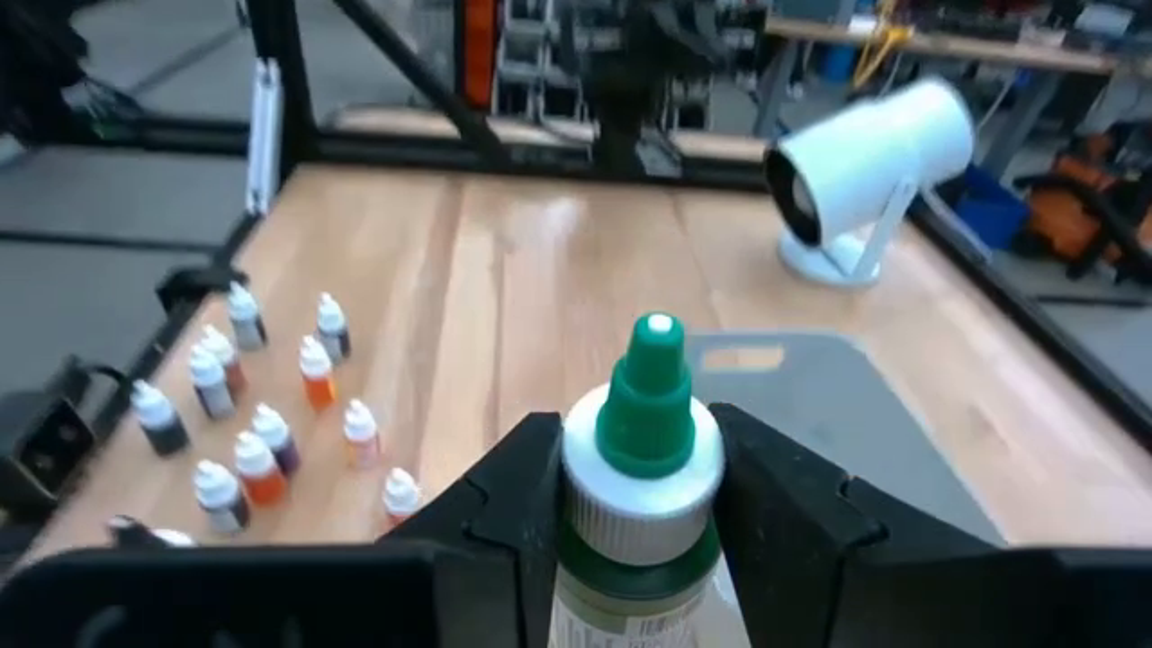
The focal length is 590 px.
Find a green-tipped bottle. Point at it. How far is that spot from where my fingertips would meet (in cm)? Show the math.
Where the fingertips would meet: pixel (634, 426), depth ≈ 10.9 cm
Green-tipped bottle: pixel (641, 432), depth ≈ 8.3 cm
Forward = object depth - fingertip depth = 8.3 - 10.9 = -2.6 cm
Right of the fingertips ≈ -0.2 cm
Down from the fingertips ≈ -0.3 cm
Distance = √(forward² + right² + down²) = √((-2.6)² + (-0.2)² + (-0.3)²) = 2.6 cm
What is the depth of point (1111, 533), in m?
0.381
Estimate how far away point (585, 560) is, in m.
0.092
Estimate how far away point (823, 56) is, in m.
4.115
